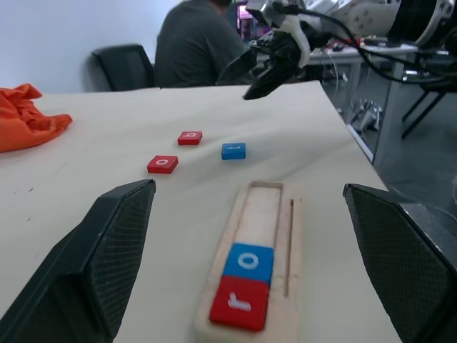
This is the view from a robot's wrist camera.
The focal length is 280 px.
| width of the blue block near (248, 261) in scene | 3.0 centimetres |
| lens-to-blue block near (248, 261) distance | 18.7 centimetres |
| sensor-to-long pale wooden tray distance | 15.7 centimetres |
| 3D distance between the blue block near (248, 261) and the long pale wooden tray near (283, 314) | 4.0 centimetres |
